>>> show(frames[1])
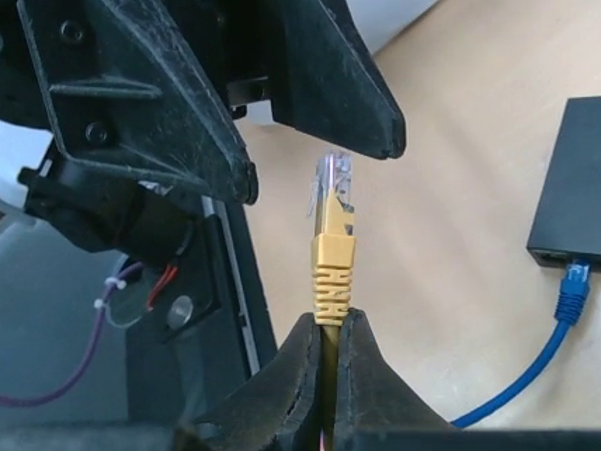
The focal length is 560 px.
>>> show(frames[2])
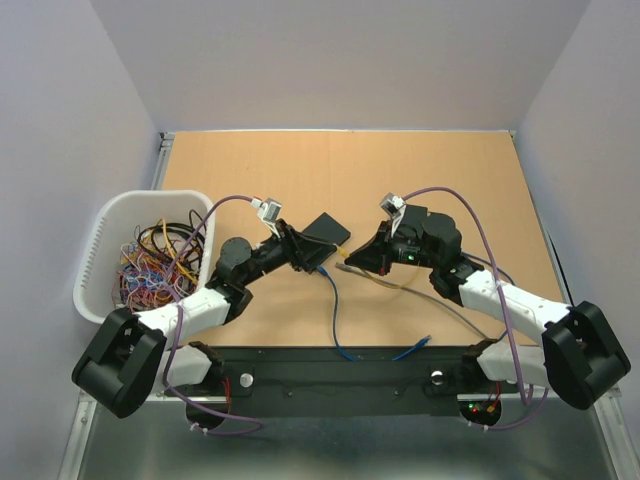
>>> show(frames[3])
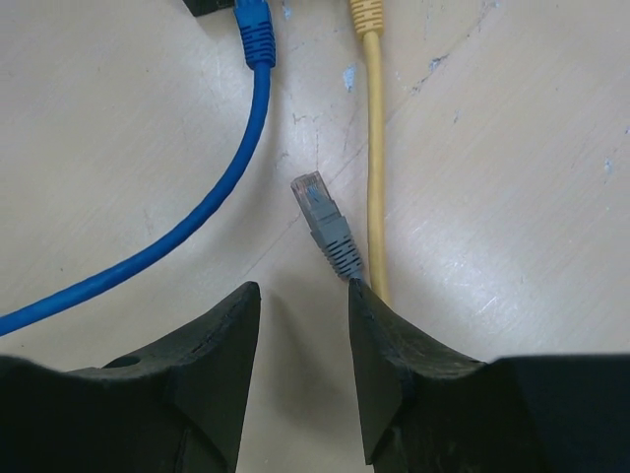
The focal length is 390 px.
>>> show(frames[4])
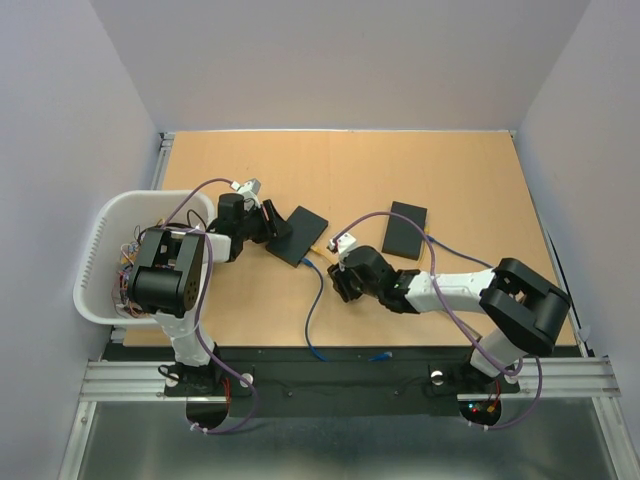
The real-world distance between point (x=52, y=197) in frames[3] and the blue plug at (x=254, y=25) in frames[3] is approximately 4.5 inches.
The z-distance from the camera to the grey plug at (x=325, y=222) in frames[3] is 6.1 inches.
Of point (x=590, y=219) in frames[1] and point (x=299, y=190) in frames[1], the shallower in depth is point (x=590, y=219) in frames[1].
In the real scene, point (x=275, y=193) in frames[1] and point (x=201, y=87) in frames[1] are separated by 13.7 inches, point to point.
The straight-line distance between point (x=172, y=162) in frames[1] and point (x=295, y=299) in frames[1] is 10.5 inches.
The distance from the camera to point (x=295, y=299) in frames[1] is 16.4 inches.
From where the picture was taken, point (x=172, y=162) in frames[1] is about 6.4 inches away.
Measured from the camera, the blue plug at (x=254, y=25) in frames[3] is 5.7 inches away.
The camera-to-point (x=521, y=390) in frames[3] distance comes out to 1.3 inches.
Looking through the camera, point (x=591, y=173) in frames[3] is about 6.2 inches away.
